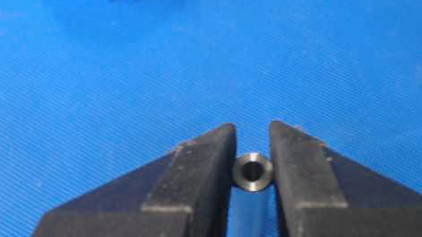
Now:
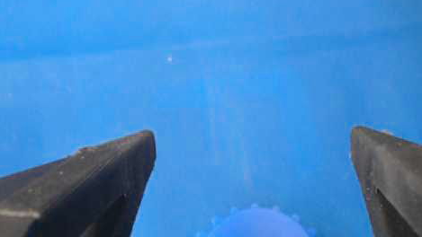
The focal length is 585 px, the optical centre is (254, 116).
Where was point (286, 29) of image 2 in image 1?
out of view
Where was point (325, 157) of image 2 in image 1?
out of view
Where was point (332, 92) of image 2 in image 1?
out of view
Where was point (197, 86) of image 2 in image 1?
out of view
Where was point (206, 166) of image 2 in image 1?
out of view
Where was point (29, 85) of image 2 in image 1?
out of view
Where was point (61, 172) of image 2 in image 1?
on the gripper
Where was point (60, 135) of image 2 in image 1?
out of view
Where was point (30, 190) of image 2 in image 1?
on the gripper
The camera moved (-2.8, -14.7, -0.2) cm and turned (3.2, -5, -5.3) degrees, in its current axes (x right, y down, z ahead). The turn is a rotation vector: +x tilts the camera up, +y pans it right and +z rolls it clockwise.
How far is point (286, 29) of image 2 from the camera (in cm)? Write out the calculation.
Match in image 1: out of view, so can't triangulate
Depth by eye ≈ 35.8 cm
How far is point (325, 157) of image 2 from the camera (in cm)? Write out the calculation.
Match in image 1: out of view, so can't triangulate
Depth by eye ≈ 31.1 cm
